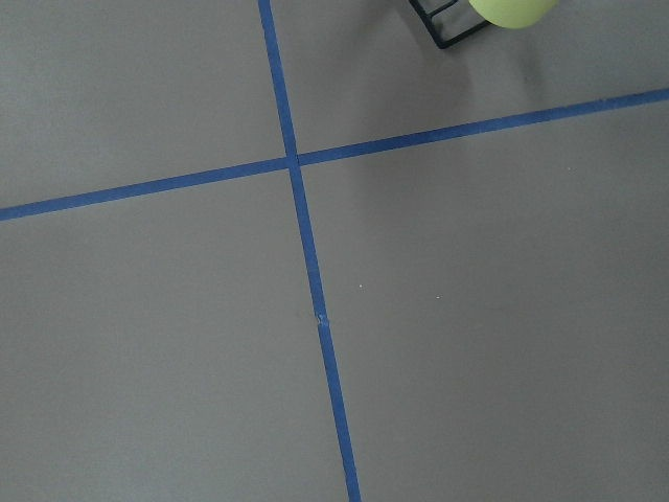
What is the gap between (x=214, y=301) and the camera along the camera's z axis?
0.408 meters

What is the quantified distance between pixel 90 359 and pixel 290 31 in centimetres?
32.2

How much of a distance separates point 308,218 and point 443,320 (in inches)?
5.61

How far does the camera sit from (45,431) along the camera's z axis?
40.8cm

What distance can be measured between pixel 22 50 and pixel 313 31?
9.67 inches

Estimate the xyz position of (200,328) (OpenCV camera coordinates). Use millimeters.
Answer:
(-113, 63, 408)

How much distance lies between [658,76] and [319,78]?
0.287 m

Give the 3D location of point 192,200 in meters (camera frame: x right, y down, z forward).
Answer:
(-0.119, -0.045, 0.408)

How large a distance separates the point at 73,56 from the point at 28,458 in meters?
0.341

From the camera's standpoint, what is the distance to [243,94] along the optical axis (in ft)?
1.340

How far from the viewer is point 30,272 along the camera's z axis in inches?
16.03

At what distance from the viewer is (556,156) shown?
410 millimetres

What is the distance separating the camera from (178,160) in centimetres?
40.8

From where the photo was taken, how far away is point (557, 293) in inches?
16.13

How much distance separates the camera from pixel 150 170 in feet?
1.338

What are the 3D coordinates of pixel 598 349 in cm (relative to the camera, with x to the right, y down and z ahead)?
(22.2, 8.1, 41.0)

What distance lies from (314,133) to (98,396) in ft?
0.938

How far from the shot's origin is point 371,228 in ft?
1.341
